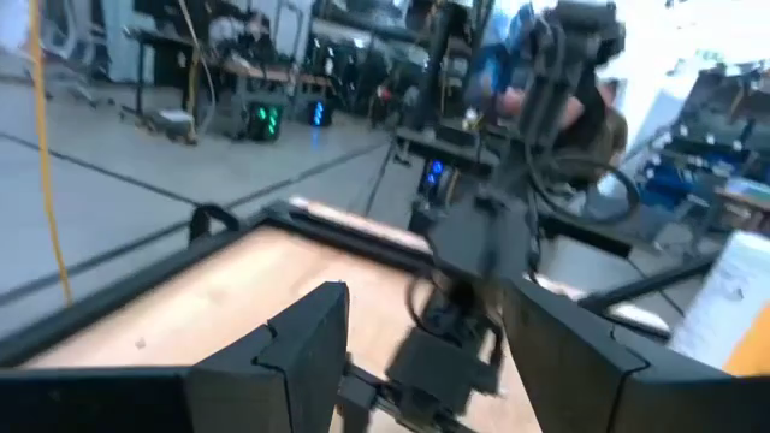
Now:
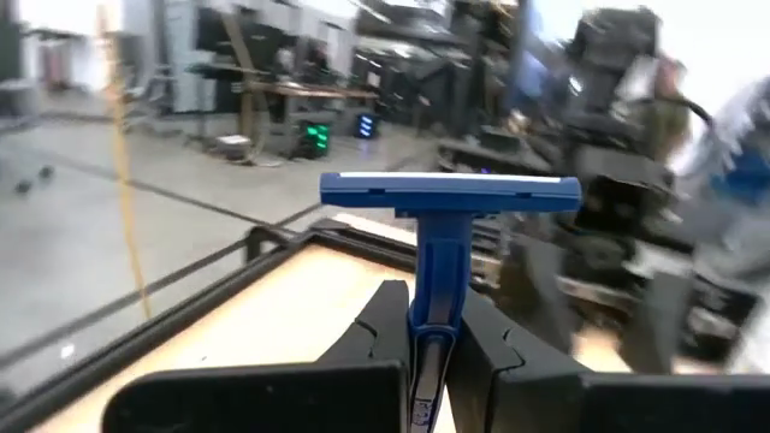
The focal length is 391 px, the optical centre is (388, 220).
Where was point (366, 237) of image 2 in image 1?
[321, 223]
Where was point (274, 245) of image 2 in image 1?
[223, 225]
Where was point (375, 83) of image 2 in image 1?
[330, 71]
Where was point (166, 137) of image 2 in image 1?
[98, 107]
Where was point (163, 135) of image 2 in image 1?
[94, 104]
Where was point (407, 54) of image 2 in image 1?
[362, 45]
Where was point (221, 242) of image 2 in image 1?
[159, 223]
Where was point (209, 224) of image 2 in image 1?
[146, 204]
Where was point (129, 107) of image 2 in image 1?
[54, 69]
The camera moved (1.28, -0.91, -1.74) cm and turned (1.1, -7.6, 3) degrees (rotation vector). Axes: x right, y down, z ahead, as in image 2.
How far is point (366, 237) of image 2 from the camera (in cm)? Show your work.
Same point in image 1: (321, 223)
Lens distortion: small
Without the rotation = (321, 223) rotated by (-1.1, 7.6, -3) degrees = (374, 233)
Shift in x = 374 - 366 = 8 px, too small to triangulate
Depth by eye ≈ 68.7 cm
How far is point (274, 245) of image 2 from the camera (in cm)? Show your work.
Same point in image 1: (223, 225)
Lens distortion: small
Without the rotation = (223, 225) rotated by (-1.1, 7.6, -3) degrees = (282, 239)
Shift in x = 282 - 274 = 8 px, too small to triangulate
Depth by eye ≈ 59.5 cm
